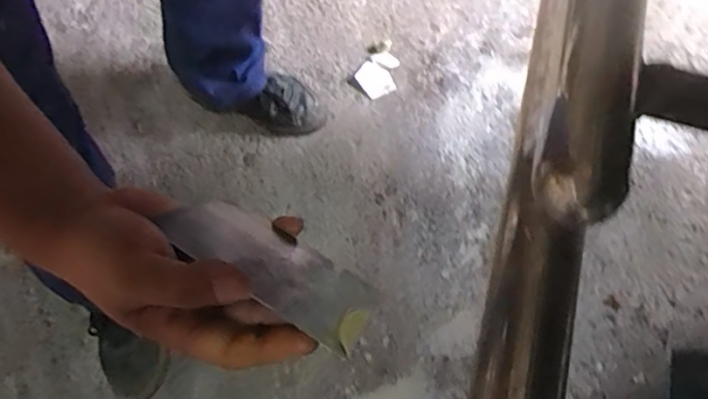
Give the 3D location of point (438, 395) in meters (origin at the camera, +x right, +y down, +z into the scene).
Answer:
(0.132, 0.306, 0.864)

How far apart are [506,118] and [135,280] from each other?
34.64 inches

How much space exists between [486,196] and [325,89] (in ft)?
1.170

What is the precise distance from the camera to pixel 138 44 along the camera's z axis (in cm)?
107.6

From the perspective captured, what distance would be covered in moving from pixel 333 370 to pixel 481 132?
0.497 m

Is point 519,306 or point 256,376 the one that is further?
point 256,376

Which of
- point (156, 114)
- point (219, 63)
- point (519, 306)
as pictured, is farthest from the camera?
point (156, 114)

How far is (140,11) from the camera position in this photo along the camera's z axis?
3.636 ft

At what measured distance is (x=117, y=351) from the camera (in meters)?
0.796

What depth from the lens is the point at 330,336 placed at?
265mm

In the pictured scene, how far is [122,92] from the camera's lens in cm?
103.8

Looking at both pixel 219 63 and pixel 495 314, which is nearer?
pixel 495 314

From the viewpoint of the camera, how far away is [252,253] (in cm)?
31.0

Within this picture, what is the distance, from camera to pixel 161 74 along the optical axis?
41.26 inches

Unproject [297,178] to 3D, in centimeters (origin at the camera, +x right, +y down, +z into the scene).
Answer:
(-9.9, -3.6, 97.2)

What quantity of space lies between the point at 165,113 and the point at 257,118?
0.172m

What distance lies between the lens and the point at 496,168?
0.996m

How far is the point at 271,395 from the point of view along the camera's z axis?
860mm

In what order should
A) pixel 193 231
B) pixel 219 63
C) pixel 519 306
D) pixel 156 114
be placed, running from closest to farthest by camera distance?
pixel 193 231 → pixel 519 306 → pixel 219 63 → pixel 156 114

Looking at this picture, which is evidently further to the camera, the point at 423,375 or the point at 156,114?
the point at 156,114

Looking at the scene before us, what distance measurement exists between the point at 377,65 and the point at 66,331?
0.714 meters

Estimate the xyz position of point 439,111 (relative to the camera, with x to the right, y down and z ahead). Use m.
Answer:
(0.159, -0.163, 1.027)

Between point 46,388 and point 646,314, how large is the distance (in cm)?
96.3
